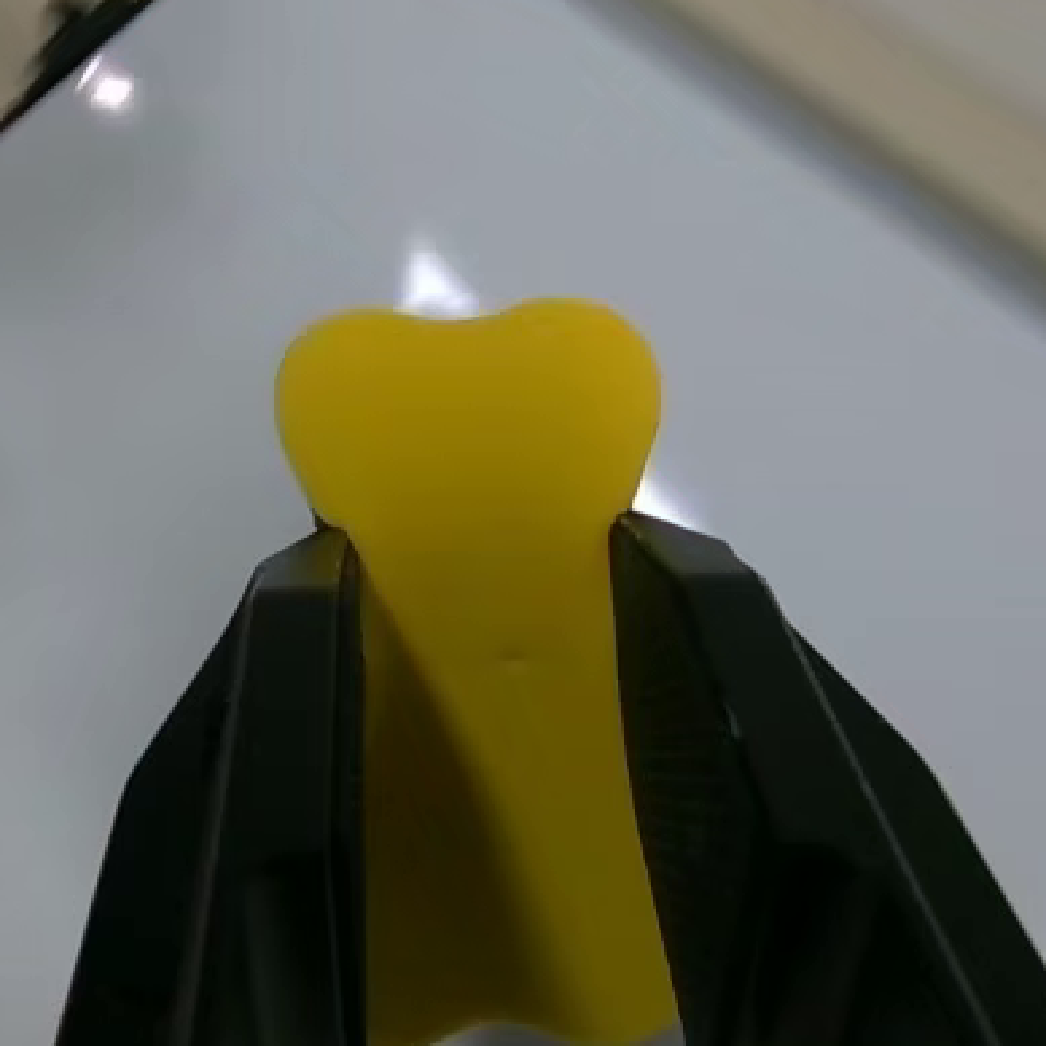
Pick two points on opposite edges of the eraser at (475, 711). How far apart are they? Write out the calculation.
Physical span ≈ 6.4 cm
Edge pixels: (464, 315), (485, 1022)
Span in pixels = √((485 - 464)² + (1022 - 315)²) = 707 px
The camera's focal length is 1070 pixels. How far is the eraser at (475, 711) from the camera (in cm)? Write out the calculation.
Depth = focal length × physical span / span in pixels = 1070 × 6.4 / 707 = 9.7 cm
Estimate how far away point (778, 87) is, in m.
0.17
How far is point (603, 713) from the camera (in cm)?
9.6
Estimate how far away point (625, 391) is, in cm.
10.2
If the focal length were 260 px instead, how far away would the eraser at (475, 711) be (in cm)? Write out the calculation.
Depth = focal length × physical span / span in pixels = 260 × 6.4 / 707 = 2.4 cm
